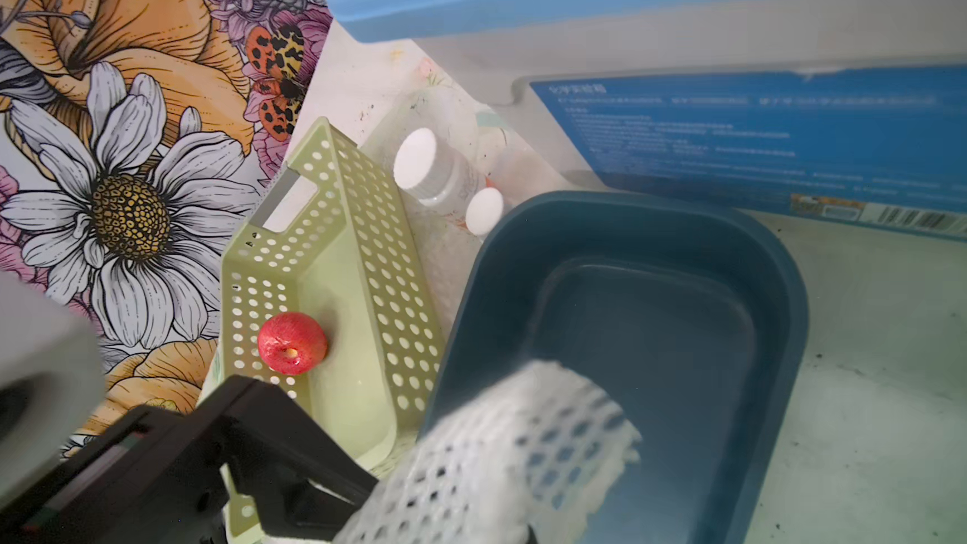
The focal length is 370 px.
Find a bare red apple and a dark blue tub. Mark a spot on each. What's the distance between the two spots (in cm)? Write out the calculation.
Bare red apple: pixel (291, 343), depth ≈ 37.0 cm
Dark blue tub: pixel (645, 337), depth ≈ 23.0 cm
Difference in the image plane ≈ 29.8 cm
Depth difference = 37.0 − 23.0 = 14.0 cm
Total distance = √(difference in the image plane² + depth difference²) = √(29.8² + 14.0²) = 32.9 cm
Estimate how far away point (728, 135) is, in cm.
14.4
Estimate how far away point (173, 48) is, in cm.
47.7
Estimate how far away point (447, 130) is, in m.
0.375
